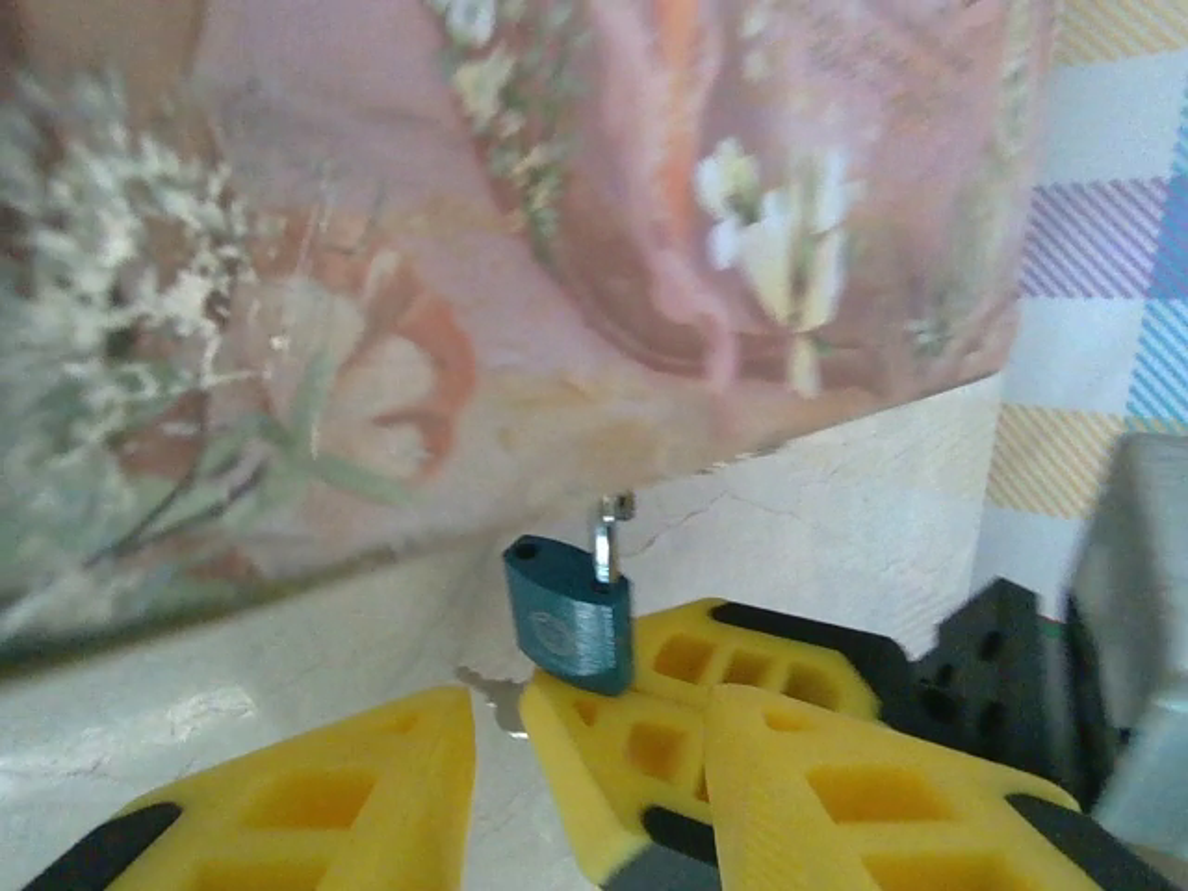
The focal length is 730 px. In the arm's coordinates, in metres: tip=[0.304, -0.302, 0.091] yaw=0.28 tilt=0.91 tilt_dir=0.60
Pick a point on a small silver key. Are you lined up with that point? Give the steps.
Small silver key: at (502, 695)
Going straight down, the gripper lands at: (293, 586)
Offset right in the picture ~ 0.031 m
Offset up in the picture ~ -0.029 m
Picture right, in the arm's axes = (cos(yaw), sin(yaw)) = (cos(0.28), sin(0.28)) = (0.961, 0.276)
Picture up, in the arm's axes = (-sin(yaw), cos(yaw)) = (-0.276, 0.961)
Move = offset right * picture right + offset up * picture up = 0.031 * (0.961, 0.276) + (-0.029) * (-0.276, 0.961) = (0.038, -0.019) m
New position = tip + move = (0.304, -0.302) + (0.038, -0.019) = (0.342, -0.321) m
Length of the move = sqrt(0.038**2 + (-0.019)**2) = 0.042 m
Lined up (within 0.02 m)? 0.042 >= 0.02, so no
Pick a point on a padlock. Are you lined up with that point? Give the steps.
Padlock: at (570, 593)
Going straight down, the gripper lands at: (293, 586)
Offset right in the picture ~ 0.023 m
Offset up in the picture ~ 0.004 m
Picture right, in the arm's axes = (cos(yaw), sin(yaw)) = (cos(0.28), sin(0.28)) = (0.961, 0.276)
Picture up, in the arm's axes = (-sin(yaw), cos(yaw)) = (-0.276, 0.961)
Move = offset right * picture right + offset up * picture up = 0.023 * (0.961, 0.276) + 0.004 * (-0.276, 0.961) = (0.021, 0.010) m
New position = tip + move = (0.304, -0.302) + (0.021, 0.010) = (0.325, -0.292) m
Length of the move = sqrt(0.021**2 + 0.010**2) = 0.023 m
Lined up (within 0.02 m)? 0.023 >= 0.02, so no
